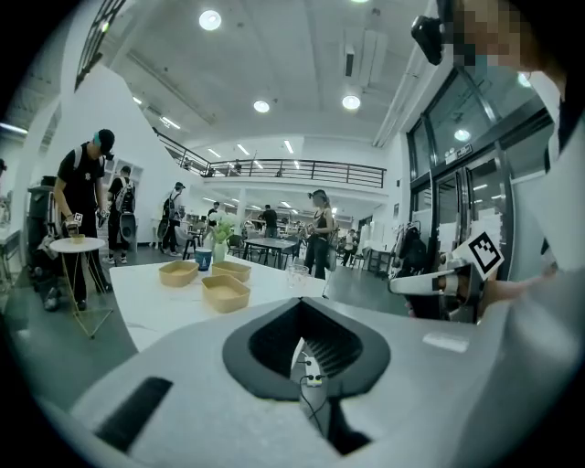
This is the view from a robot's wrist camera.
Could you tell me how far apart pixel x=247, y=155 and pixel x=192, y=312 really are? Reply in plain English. 6.1 metres
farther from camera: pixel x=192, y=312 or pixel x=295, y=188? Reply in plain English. The more distant is pixel x=295, y=188.
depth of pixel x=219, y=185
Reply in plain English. Close to 4.9 metres.
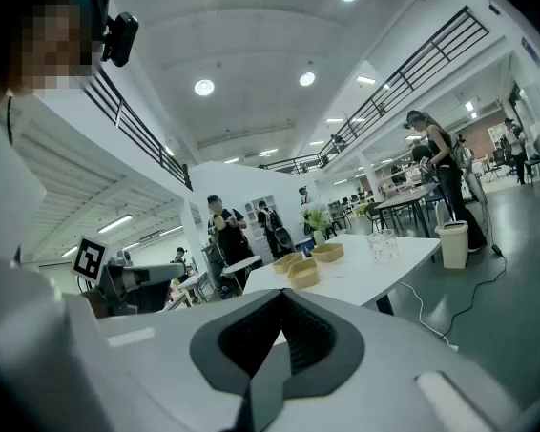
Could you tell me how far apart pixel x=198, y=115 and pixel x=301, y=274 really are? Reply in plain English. 5.4 metres
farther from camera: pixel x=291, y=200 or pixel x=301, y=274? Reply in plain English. The more distant is pixel x=291, y=200.
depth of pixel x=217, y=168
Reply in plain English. Close to 4.4 metres.
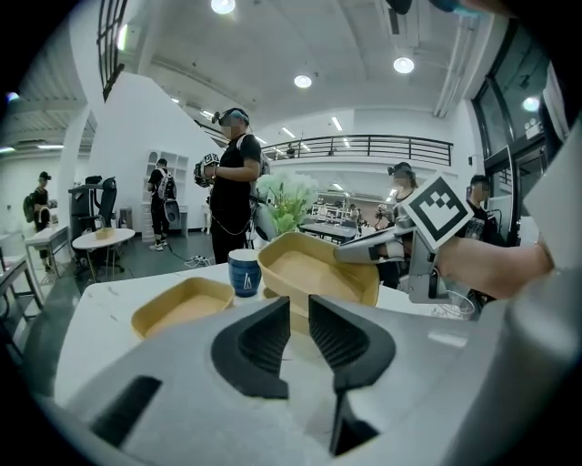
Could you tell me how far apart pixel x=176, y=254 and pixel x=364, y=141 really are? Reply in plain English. 5.5 metres
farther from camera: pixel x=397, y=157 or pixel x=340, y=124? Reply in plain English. The more distant is pixel x=340, y=124.
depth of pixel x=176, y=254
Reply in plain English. Close to 1.8 metres.
